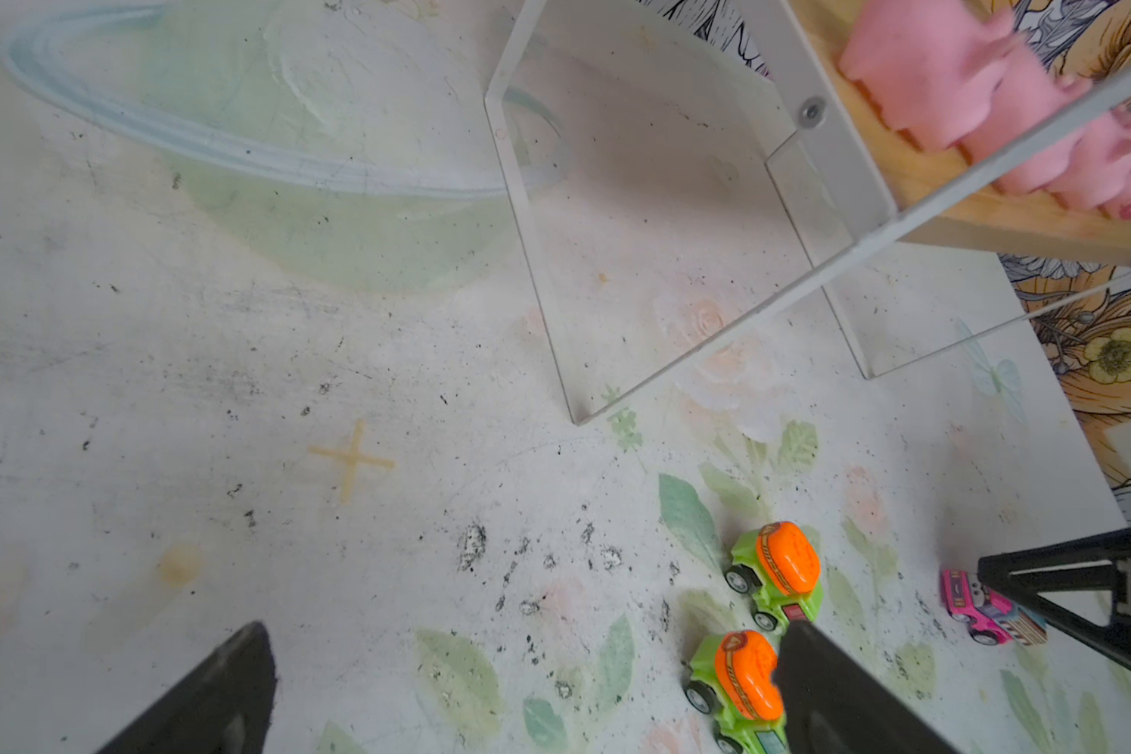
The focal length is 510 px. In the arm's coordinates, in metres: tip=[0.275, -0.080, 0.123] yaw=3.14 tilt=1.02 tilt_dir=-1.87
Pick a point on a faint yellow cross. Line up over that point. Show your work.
Faint yellow cross: pixel (352, 458)
Going straight down, the gripper lands at: (385, 658)
Offset right in the image ≈ -0.022 m
Offset up in the image ≈ 0.066 m
Image right, in the arm's axes = (cos(yaw), sin(yaw)) = (cos(3.14), sin(3.14)) = (-1.000, 0.002)
Image up, in the arm's axes = (-sin(yaw), cos(yaw)) = (-0.002, -1.000)
Move = offset right * image right + offset up * image up = -0.022 * (-1.000, 0.002) + 0.066 * (-0.002, -1.000) = (0.022, -0.066) m
New position = tip + move = (0.275, -0.080) + (0.022, -0.066) = (0.297, -0.146) m
Distance to move = sqrt(0.022^2 + (-0.066)^2) = 0.070 m
Lined up to begin with (within 0.02 m)? 0.070 >= 0.02, so no
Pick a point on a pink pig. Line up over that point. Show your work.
Pink pig: pixel (927, 60)
Going straight down, the gripper lands at: (385, 658)
Offset right in the image ≈ 0.086 m
Offset up in the image ≈ 0.128 m
Image right, in the arm's axes = (cos(yaw), sin(yaw)) = (cos(3.14), sin(3.14)) = (-1.000, 0.002)
Image up, in the arm's axes = (-sin(yaw), cos(yaw)) = (-0.002, -1.000)
Move = offset right * image right + offset up * image up = 0.086 * (-1.000, 0.002) + 0.128 * (-0.002, -1.000) = (-0.086, -0.128) m
New position = tip + move = (0.275, -0.080) + (-0.086, -0.128) = (0.189, -0.208) m
Distance to move = sqrt((-0.086)^2 + (-0.128)^2) = 0.154 m
Lined up to begin with (within 0.02 m)? 0.154 >= 0.02, so no
